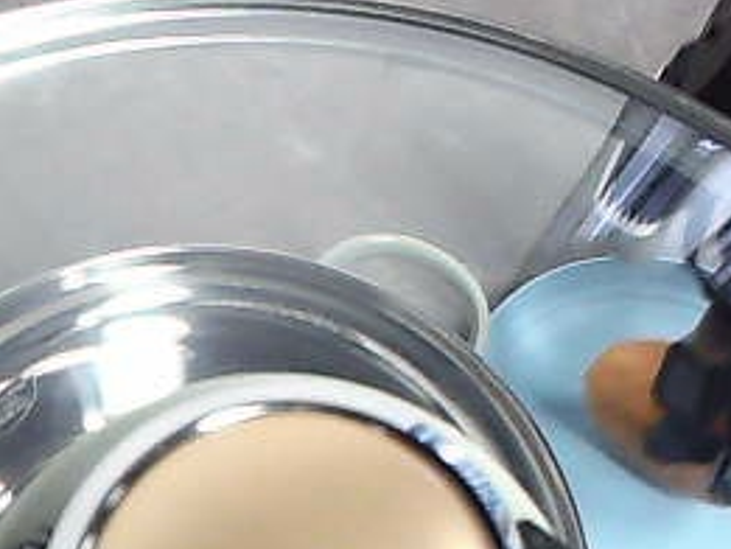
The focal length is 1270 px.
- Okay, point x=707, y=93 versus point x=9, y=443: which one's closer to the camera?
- point x=9, y=443
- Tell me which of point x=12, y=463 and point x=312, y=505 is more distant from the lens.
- point x=12, y=463
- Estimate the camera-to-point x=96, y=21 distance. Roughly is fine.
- 0.20 m
